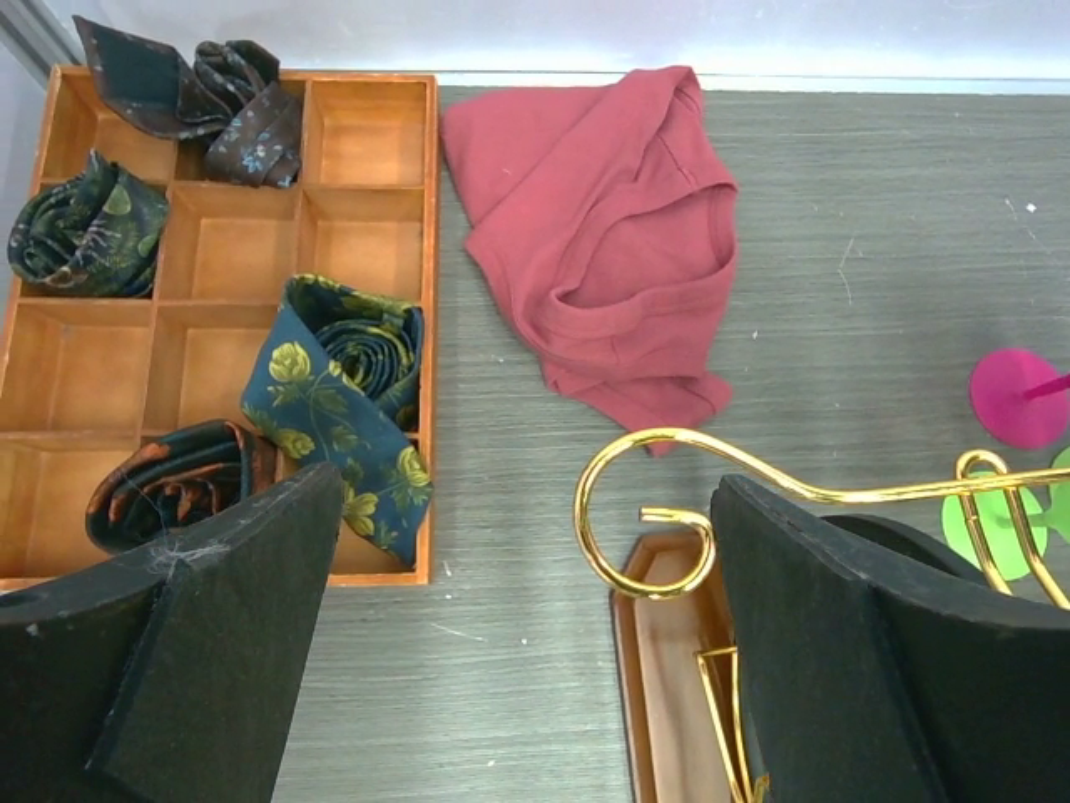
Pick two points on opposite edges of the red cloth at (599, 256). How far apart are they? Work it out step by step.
Actual span ≈ 18.5 cm
Endpoints: (483, 273), (735, 238)
Span in the image = √((735 - 483)² + (273 - 238)²) = 254 px
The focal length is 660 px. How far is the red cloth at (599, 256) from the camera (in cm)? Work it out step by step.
Depth = focal length × actual span / span in the image = 660 × 18.5 / 254 = 48.1 cm
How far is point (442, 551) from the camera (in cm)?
42.6
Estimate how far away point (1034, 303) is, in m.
0.496
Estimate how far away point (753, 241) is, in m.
0.495
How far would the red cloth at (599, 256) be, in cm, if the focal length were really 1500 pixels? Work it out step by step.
Depth = focal length × actual span / span in the image = 1500 × 18.5 / 254 = 109.3 cm
